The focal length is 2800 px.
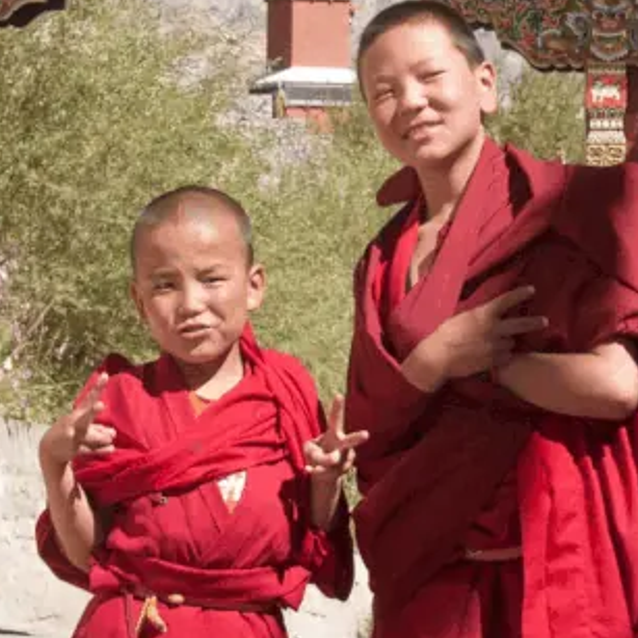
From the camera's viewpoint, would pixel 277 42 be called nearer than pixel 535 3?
No

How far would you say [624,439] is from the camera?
3.96 metres

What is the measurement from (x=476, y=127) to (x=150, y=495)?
2.33 feet

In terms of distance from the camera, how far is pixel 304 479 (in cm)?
406

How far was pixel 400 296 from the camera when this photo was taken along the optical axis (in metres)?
4.06

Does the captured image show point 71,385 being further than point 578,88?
No

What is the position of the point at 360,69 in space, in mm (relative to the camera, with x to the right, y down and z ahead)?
(59, -355, 4024)

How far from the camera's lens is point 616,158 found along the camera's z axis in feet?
42.8

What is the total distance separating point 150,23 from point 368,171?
943 centimetres

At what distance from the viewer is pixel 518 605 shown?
3928 mm

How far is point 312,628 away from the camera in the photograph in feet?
60.8

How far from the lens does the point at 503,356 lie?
391 centimetres

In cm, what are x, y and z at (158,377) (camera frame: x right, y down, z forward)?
(-23, 9, 410)

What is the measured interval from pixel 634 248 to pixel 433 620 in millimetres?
595

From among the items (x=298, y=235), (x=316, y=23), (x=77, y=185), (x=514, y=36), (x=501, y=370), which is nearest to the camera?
(x=501, y=370)

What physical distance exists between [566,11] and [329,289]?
10593 mm

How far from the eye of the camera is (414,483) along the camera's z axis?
3.97 metres

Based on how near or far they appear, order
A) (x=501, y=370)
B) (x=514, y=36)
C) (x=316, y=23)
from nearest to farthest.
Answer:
(x=501, y=370) < (x=514, y=36) < (x=316, y=23)

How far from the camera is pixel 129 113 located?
64.7ft

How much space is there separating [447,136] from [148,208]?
0.44 metres

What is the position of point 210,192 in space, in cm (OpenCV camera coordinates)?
(-15, -18, 402)

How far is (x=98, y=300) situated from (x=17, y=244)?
0.74 m

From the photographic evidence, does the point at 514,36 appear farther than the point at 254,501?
Yes
